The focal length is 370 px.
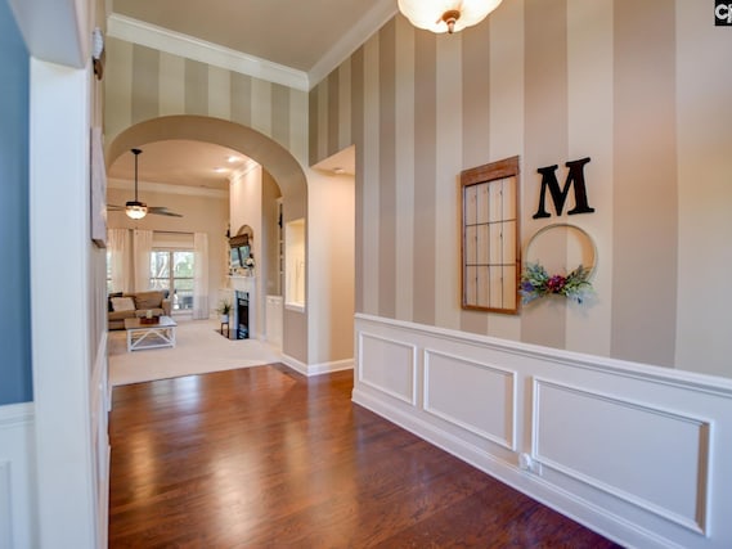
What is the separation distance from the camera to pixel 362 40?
11.8 feet

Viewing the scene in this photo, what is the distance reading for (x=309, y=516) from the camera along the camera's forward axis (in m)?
2.02

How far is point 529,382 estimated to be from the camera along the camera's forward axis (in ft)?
7.38

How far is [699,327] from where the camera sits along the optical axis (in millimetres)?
1621

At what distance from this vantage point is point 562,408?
2.09m

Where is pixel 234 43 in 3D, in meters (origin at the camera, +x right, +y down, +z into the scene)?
(-1.36, -2.39, 3.73)

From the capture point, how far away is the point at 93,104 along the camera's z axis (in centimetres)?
161

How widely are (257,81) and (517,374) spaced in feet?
13.1

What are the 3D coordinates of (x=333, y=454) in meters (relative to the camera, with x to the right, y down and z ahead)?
(-0.24, 1.33, 2.69)

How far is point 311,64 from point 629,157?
3571 millimetres

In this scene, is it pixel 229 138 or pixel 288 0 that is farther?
pixel 229 138

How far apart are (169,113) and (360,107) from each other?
1926 mm

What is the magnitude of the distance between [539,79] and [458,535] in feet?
8.41

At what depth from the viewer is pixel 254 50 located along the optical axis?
153 inches

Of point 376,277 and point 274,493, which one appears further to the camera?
point 376,277

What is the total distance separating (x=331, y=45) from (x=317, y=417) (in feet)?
12.2

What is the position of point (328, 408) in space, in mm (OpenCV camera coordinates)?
(-370, 1306, 3550)

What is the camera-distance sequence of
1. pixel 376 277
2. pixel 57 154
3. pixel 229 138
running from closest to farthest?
pixel 57 154 < pixel 376 277 < pixel 229 138

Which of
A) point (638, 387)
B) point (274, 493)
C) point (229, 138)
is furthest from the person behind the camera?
point (229, 138)

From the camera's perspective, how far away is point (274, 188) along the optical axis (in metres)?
6.70

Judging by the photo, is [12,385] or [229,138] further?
[229,138]

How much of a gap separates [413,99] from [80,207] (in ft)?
8.57

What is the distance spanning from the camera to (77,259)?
1137 mm
